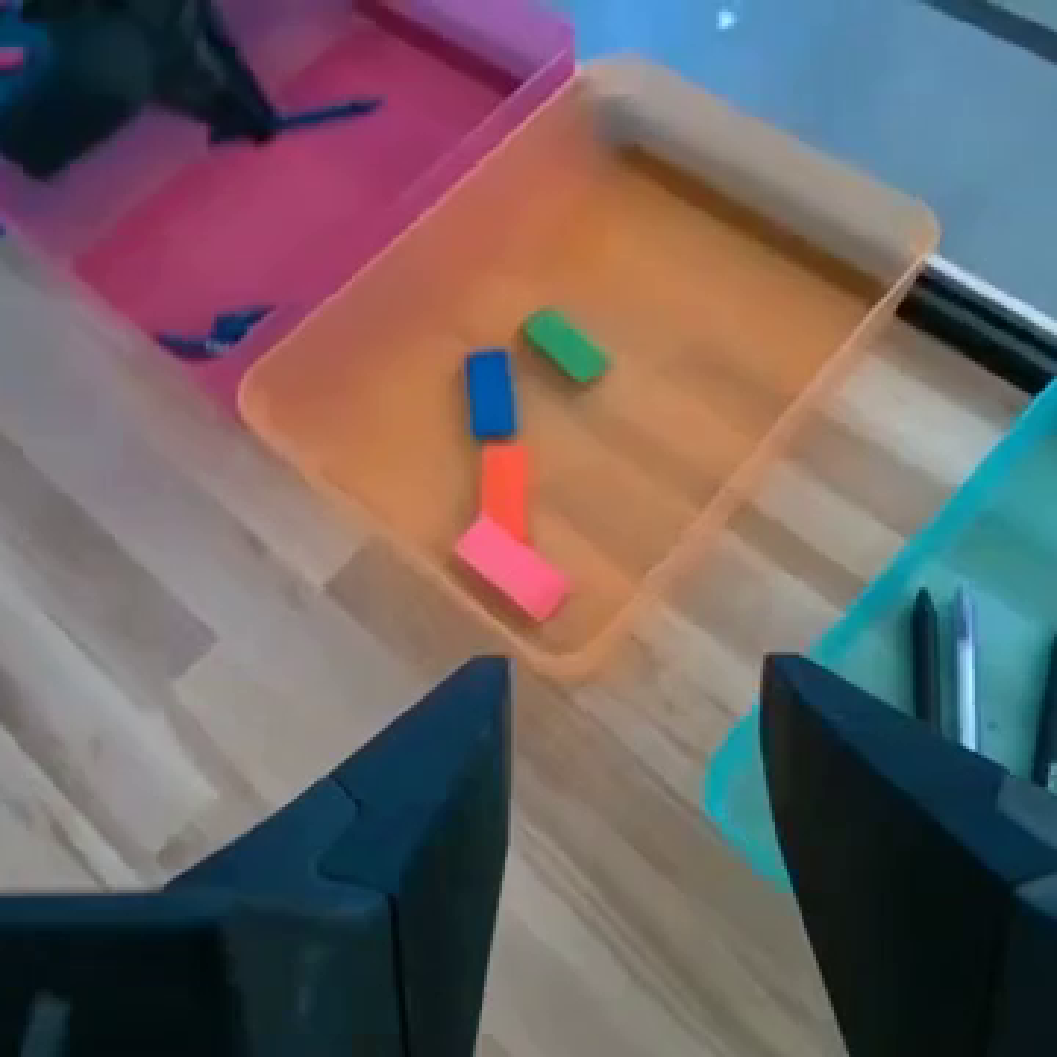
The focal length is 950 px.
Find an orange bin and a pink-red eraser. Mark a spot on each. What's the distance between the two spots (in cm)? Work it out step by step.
Orange bin: at (653, 218), depth ≈ 49.6 cm
Pink-red eraser: at (491, 553), depth ≈ 41.0 cm
Difference across the image ≈ 18.9 cm
Depth difference = 49.6 - 41.0 = 8.6 cm
Straight-line distance = sqrt(difference across the image^2 + depth difference^2) = sqrt(18.9^2 + 8.6^2) = 20.8 cm
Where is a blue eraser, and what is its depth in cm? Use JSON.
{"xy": [491, 368], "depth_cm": 45.5}
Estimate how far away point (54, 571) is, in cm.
43.5
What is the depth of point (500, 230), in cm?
47.5
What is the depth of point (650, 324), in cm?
46.9
